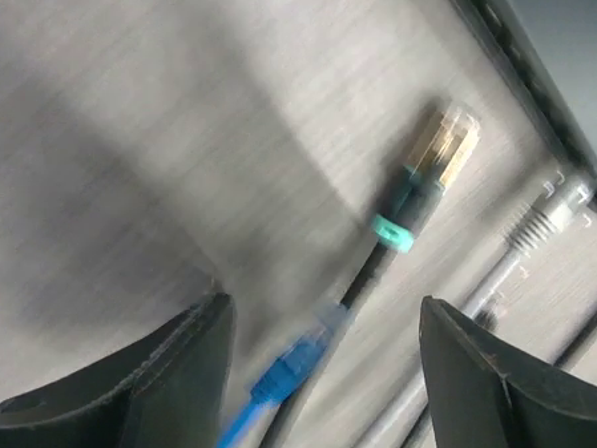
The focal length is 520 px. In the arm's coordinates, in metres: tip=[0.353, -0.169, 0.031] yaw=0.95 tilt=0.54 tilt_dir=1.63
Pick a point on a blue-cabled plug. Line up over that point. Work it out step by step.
Blue-cabled plug: at (287, 370)
Where the gripper would land: (300, 276)
Offset right in the picture ≈ -0.013 m
Offset up in the picture ≈ -0.016 m
Picture right, in the arm's axes = (cos(yaw), sin(yaw)) = (cos(0.95), sin(0.95)) = (0.582, 0.813)
Picture up, in the arm's axes = (-sin(yaw), cos(yaw)) = (-0.813, 0.582)
Move = offset right × picture right + offset up × picture up = -0.013 × (0.582, 0.813) + (-0.016) × (-0.813, 0.582) = (0.005, -0.020) m
Goal = tip + move = (0.353, -0.169) + (0.005, -0.020) = (0.358, -0.189) m
Length of the move = √(0.005² + (-0.020)²) = 0.021 m
Lined up before the move (within 0.02 m)? 0.021 ≥ 0.02, so no
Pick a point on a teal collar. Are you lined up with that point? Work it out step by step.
Teal collar: at (392, 234)
Where the gripper would land: (300, 276)
Offset right in the picture ≈ 0.026 m
Offset up in the picture ≈ 0.013 m
Picture right, in the arm's axes = (cos(yaw), sin(yaw)) = (cos(0.95), sin(0.95)) = (0.582, 0.813)
Picture up, in the arm's axes = (-sin(yaw), cos(yaw)) = (-0.813, 0.582)
Move = offset right × picture right + offset up × picture up = 0.026 × (0.582, 0.813) + 0.013 × (-0.813, 0.582) = (0.005, 0.029) m
Goal = tip + move = (0.353, -0.169) + (0.005, 0.029) = (0.358, -0.140) m
Length of the move = √(0.005² + 0.029²) = 0.029 m
Lined up (within 0.02 m)? 0.029 ≥ 0.02, so no
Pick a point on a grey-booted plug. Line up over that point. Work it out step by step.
Grey-booted plug: at (547, 216)
Where the gripper would land: (300, 276)
Offset right in the picture ≈ 0.082 m
Offset up in the picture ≈ 0.011 m
Picture right, in the arm's axes = (cos(yaw), sin(yaw)) = (cos(0.95), sin(0.95)) = (0.582, 0.813)
Picture up, in the arm's axes = (-sin(yaw), cos(yaw)) = (-0.813, 0.582)
Move = offset right × picture right + offset up × picture up = 0.082 × (0.582, 0.813) + 0.011 × (-0.813, 0.582) = (0.039, 0.073) m
Goal = tip + move = (0.353, -0.169) + (0.039, 0.073) = (0.392, -0.096) m
Length of the move = √(0.039² + 0.073²) = 0.083 m
Lined up before the move (within 0.02 m)? 0.083 ≥ 0.02, so no
